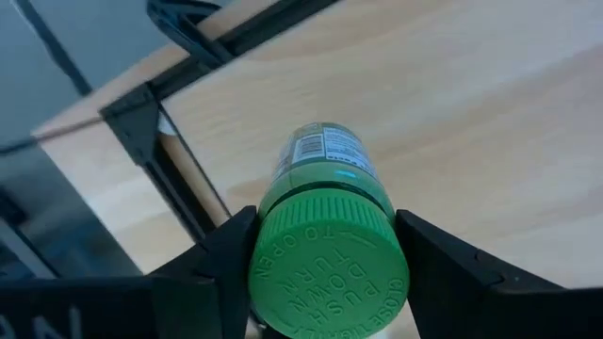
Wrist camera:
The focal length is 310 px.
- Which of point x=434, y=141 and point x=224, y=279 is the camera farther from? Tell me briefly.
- Between point x=224, y=279 and point x=434, y=141, the one that lies farther from the camera is point x=434, y=141.
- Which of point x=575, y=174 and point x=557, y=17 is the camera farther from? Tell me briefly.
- Between point x=557, y=17 and point x=575, y=174, the one that lies farther from the camera is point x=575, y=174.
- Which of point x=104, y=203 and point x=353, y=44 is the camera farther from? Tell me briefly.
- Between point x=353, y=44 and point x=104, y=203, the one that lies farther from the camera is point x=104, y=203.
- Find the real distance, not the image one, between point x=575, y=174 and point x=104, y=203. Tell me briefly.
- Measured in 3D, the distance from point x=575, y=174 to point x=104, y=203 is 453 millimeters.
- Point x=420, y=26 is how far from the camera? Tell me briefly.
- From the lens, point x=420, y=26 is about 188 millimeters away.
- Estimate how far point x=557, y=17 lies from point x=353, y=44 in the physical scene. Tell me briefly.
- The straight-line distance between point x=353, y=44 and point x=557, y=17 is 114 millimeters.
